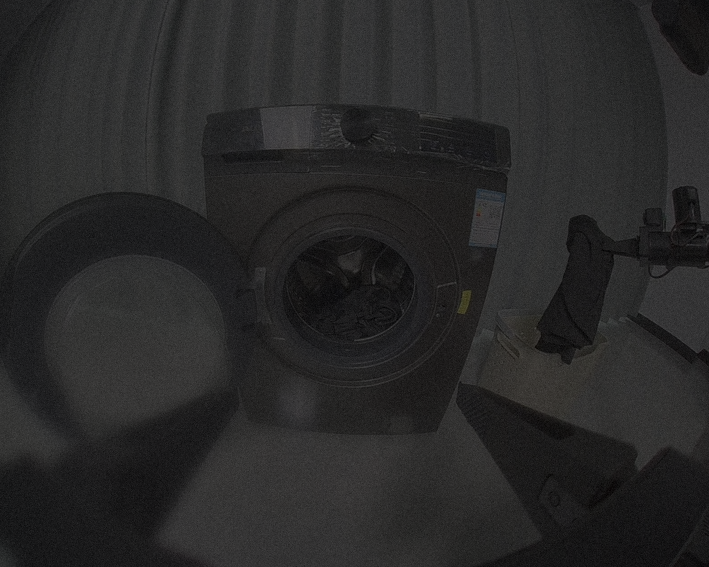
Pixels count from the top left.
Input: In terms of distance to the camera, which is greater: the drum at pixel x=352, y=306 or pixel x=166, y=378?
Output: the drum at pixel x=352, y=306
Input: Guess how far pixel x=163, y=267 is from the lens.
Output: about 28.2 cm
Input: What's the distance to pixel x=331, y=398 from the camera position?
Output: about 58.1 cm
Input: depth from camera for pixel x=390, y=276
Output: about 75.5 cm
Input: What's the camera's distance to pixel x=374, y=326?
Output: about 68.7 cm
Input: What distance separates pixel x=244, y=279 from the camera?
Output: about 40.5 cm
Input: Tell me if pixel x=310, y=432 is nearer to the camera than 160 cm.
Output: yes
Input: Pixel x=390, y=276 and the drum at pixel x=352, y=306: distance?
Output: about 16.7 cm
